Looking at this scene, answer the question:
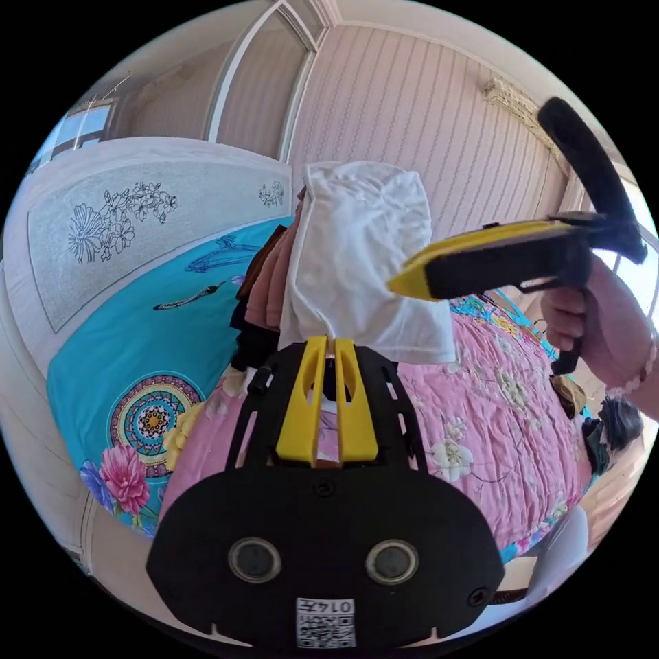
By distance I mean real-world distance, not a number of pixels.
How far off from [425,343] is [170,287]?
0.733 m

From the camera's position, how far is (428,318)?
0.208 m

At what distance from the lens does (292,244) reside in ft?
0.701

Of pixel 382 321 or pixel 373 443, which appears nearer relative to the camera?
pixel 373 443

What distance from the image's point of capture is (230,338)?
430mm

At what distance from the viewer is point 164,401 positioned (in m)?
0.274

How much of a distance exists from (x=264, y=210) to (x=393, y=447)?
5.459 ft

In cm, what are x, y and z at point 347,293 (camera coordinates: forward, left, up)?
(19.5, -1.7, 4.5)

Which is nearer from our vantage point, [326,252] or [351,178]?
[326,252]

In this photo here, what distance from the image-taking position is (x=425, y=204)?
0.293 meters

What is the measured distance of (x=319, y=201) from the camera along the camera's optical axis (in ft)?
0.703

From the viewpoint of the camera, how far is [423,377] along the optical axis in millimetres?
454

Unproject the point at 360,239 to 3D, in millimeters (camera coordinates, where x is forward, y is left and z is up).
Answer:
(206, -33, 113)

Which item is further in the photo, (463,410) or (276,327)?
(463,410)

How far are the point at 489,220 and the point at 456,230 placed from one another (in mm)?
434

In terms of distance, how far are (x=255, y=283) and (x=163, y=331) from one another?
377 mm

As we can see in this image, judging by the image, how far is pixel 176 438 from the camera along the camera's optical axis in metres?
0.233

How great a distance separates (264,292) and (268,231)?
115.9 centimetres

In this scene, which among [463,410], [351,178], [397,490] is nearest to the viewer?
[397,490]

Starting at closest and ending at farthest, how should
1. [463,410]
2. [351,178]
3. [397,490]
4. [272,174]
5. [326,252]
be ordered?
[397,490] < [326,252] < [351,178] < [463,410] < [272,174]

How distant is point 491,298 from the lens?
124.8 centimetres

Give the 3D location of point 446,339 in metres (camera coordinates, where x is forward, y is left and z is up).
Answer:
(0.221, -0.146, -0.003)

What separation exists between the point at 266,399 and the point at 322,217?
0.684 ft
